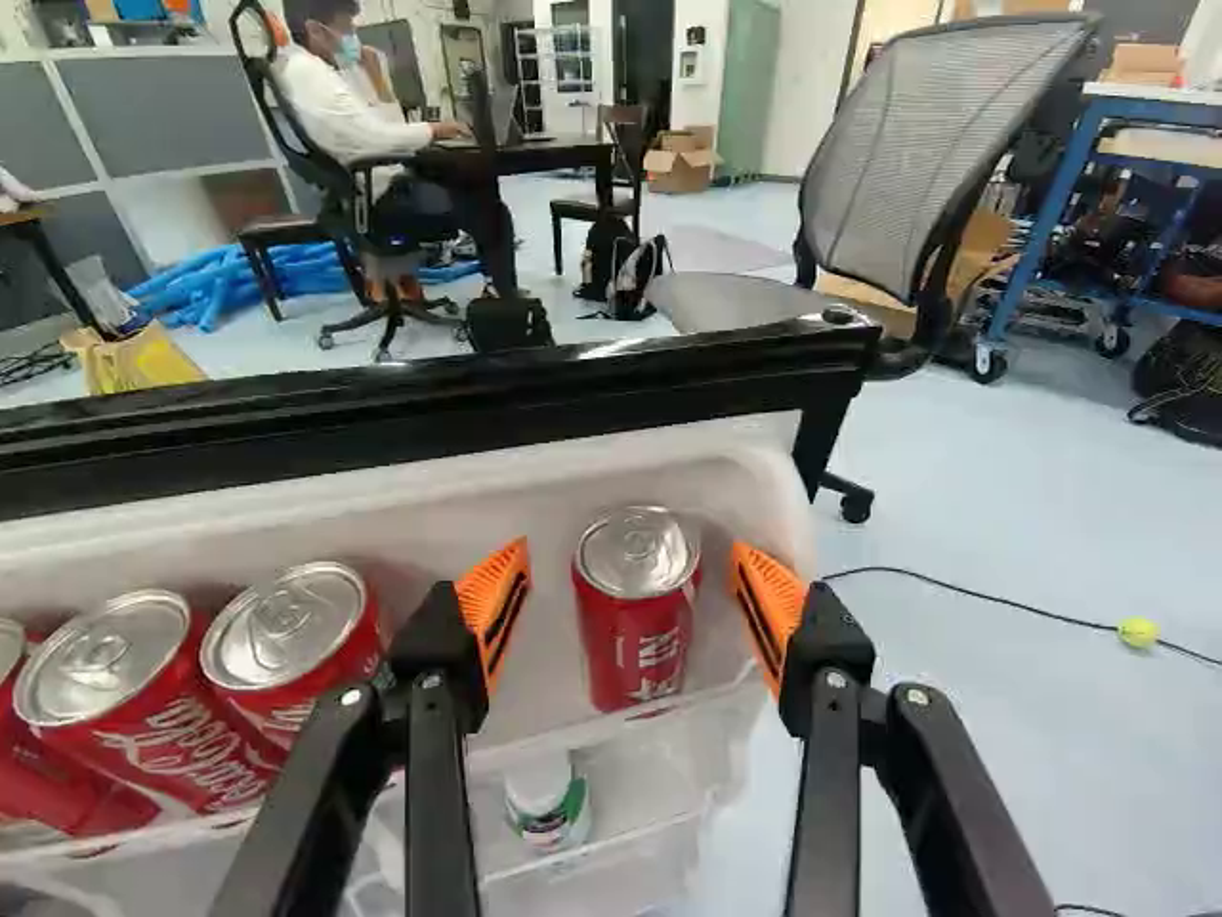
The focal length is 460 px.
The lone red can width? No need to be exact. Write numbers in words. forty-nine millimetres
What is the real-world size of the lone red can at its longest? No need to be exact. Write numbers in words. ninety-six millimetres
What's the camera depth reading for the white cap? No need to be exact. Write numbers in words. two hundred seventy-four millimetres
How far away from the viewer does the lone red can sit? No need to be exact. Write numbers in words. one hundred ninety-seven millimetres
